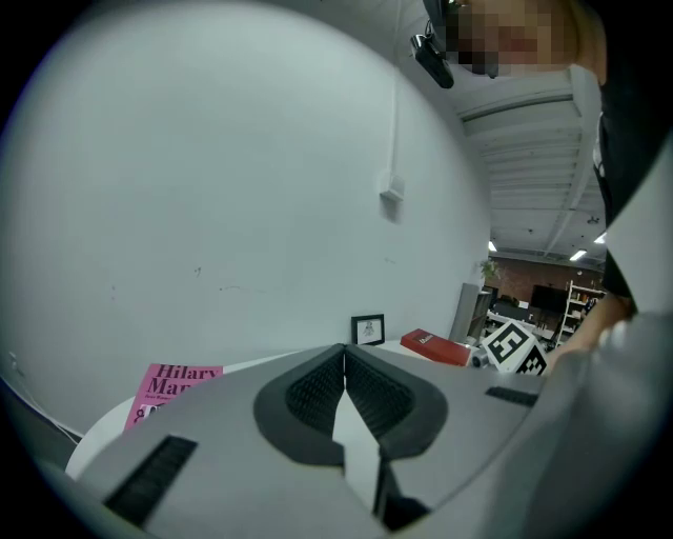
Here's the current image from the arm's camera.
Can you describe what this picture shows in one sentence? A wide-angle view past a gripper's dark jaws shows a white table against a plain wall, with a pink book, a small framed picture and a red box-like item on it, while a person with a blurred face stands at the right.
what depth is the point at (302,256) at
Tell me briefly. It's roughly 416 mm from the lens.
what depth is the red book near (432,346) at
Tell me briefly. It's roughly 505 mm from the lens.
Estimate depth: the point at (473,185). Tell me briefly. I'd estimate 1051 mm.
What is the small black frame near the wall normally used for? It is used to display a picture.
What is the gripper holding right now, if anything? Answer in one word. Nothing
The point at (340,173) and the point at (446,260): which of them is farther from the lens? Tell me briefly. I think the point at (446,260).
